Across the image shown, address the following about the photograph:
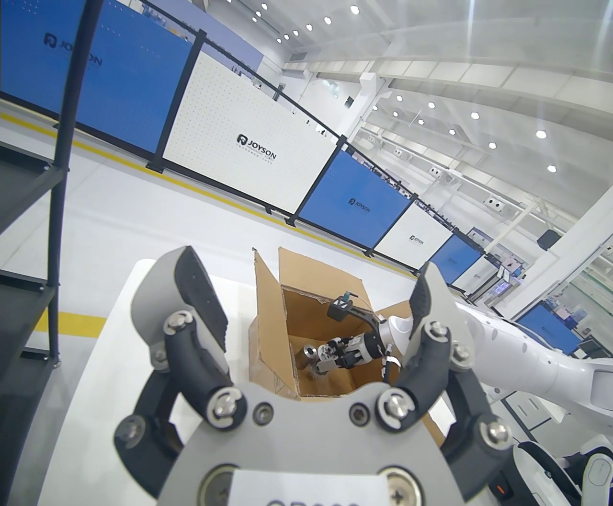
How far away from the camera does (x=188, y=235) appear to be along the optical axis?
1.649m

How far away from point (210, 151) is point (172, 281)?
2407mm

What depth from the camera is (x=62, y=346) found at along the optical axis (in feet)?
2.582

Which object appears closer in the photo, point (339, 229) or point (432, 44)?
point (339, 229)

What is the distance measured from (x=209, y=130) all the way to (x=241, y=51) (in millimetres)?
2404

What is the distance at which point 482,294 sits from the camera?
5.374 metres

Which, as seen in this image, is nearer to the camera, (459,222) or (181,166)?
(181,166)

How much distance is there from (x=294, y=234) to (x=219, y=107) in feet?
4.690

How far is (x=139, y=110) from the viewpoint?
1.754 metres

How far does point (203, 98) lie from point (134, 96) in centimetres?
52.1

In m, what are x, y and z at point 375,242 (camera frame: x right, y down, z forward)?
(0.996, -0.175, 3.553)

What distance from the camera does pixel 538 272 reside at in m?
5.070

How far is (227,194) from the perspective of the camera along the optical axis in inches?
96.66

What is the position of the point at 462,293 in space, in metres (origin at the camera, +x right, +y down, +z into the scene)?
(3.588, 0.943, 5.363)

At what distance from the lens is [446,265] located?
450.8 centimetres

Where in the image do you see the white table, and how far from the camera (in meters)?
(120,384), 0.343 meters

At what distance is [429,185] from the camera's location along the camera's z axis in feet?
21.343
